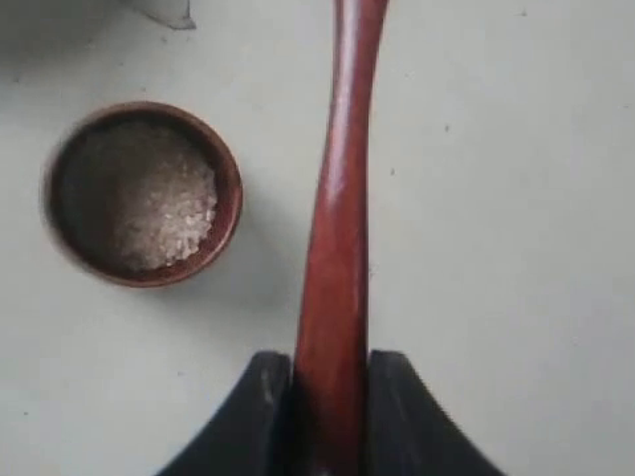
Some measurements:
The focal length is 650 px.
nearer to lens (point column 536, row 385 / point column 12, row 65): point column 12, row 65
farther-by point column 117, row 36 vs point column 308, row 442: 19 cm
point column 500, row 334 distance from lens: 36 cm
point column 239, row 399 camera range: 10 cm
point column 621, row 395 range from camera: 39 cm
